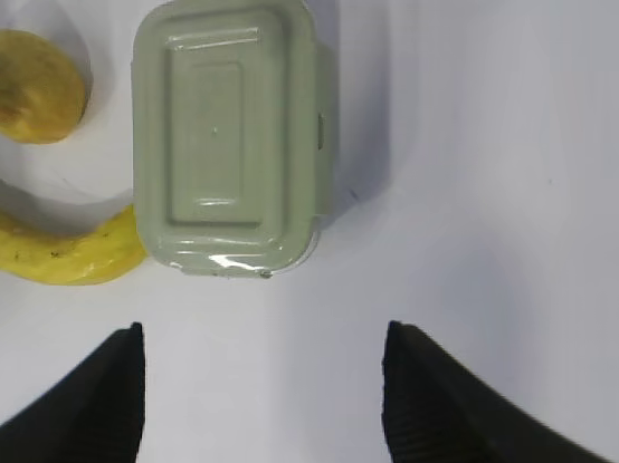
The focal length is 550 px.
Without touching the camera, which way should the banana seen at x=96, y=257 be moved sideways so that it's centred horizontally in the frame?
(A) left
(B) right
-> (B)
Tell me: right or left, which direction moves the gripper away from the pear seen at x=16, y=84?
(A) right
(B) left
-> (A)
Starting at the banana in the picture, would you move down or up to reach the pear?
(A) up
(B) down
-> (A)
